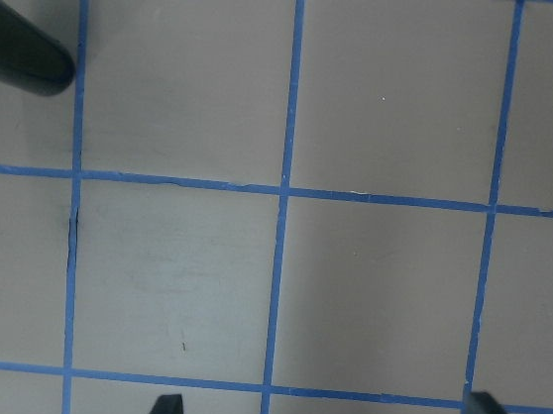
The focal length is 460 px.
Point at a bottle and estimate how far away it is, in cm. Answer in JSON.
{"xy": [16, 54], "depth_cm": 41.2}
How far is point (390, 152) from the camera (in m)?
0.523
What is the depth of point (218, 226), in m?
0.533
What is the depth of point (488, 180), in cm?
52.5
